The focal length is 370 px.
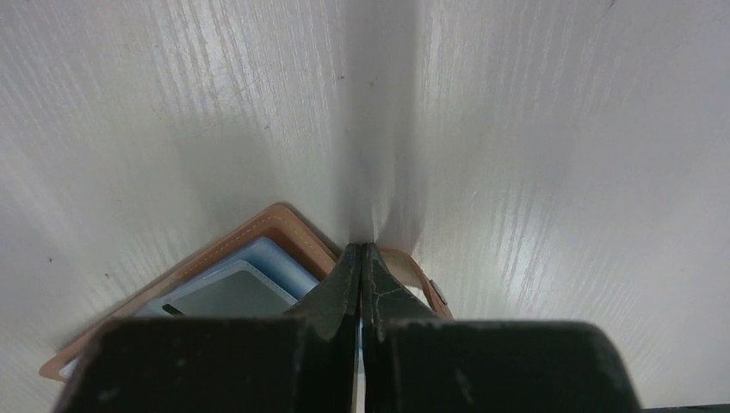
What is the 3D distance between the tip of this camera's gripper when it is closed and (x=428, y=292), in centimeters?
3.6

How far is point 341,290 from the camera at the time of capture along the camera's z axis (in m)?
0.094

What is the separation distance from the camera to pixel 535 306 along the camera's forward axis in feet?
0.579

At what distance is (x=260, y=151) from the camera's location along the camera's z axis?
118 mm

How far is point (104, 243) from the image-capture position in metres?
0.137

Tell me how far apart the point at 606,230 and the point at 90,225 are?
196 millimetres

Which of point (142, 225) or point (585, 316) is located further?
point (585, 316)

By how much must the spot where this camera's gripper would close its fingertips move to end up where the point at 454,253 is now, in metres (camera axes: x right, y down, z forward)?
(0.039, 0.002, 0.002)

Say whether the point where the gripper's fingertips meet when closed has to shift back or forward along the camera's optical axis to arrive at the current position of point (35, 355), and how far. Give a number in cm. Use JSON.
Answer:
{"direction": "forward", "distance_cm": 2.8}

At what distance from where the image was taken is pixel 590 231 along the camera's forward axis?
14.8 cm

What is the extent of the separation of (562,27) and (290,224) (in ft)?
0.341

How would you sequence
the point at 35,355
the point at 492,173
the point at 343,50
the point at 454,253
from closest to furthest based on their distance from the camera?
1. the point at 343,50
2. the point at 492,173
3. the point at 454,253
4. the point at 35,355

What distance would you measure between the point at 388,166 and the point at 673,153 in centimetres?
9.9

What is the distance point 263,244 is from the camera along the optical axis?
13.8cm

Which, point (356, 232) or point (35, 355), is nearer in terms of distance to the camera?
point (356, 232)

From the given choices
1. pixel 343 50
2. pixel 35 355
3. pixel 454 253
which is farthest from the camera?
pixel 35 355

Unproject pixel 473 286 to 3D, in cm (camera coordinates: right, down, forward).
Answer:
(4.9, 3.5, 16.4)

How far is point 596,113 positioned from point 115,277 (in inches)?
7.31

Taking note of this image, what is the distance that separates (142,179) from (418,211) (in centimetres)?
9.5

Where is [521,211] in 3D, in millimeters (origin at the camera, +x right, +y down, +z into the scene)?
(59, 1, 139)

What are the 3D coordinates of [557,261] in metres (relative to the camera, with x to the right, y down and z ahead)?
(0.083, 0.023, 0.158)

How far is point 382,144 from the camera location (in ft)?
0.390

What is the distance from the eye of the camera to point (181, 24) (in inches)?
3.73

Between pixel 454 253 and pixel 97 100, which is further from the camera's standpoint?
pixel 454 253

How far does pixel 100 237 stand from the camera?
0.136 meters

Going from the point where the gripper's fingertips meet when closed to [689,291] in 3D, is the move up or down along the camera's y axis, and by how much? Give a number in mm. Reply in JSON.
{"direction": "down", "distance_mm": 23}

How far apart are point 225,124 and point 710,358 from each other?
0.288m
